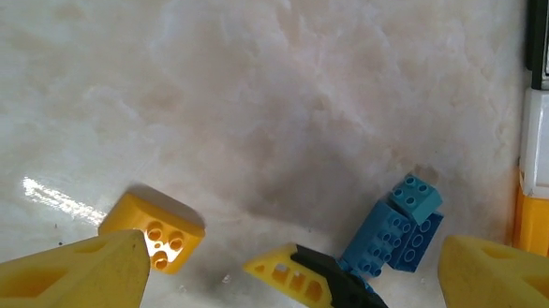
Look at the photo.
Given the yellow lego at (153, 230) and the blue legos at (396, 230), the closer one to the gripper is the yellow lego.
